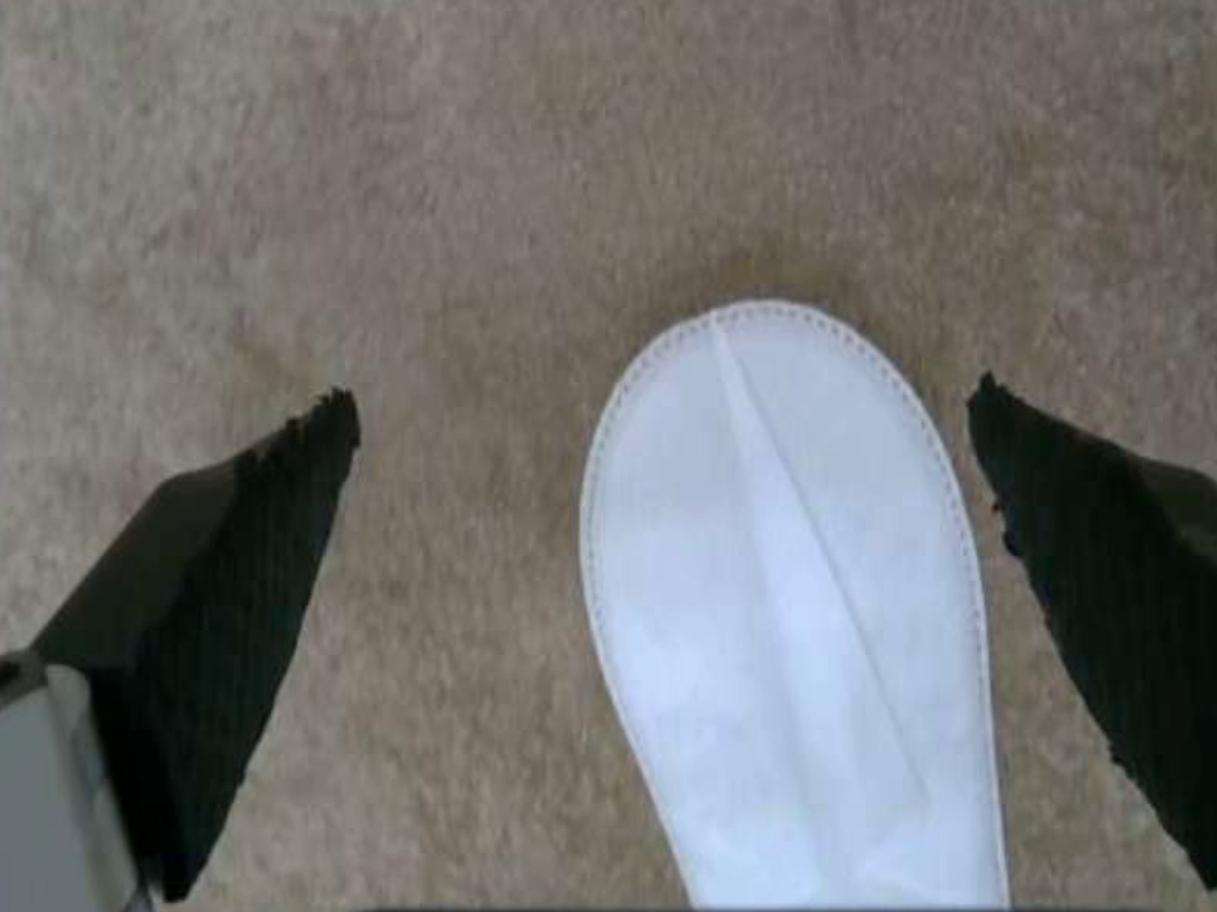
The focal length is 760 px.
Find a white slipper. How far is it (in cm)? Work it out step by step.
Position in the image: (784, 592)
Opposite edges: (594, 628), (981, 596)
Apparent span = √((981 − 594)² + (628 − 596)²) = 388 px
Actual span ≈ 11.5 cm
Distance = focal length × actual span ÷ apparent span = 760 × 11.5 ÷ 388 = 22.5 cm
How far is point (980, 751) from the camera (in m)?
0.224
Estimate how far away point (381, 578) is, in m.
0.263
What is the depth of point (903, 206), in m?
0.207
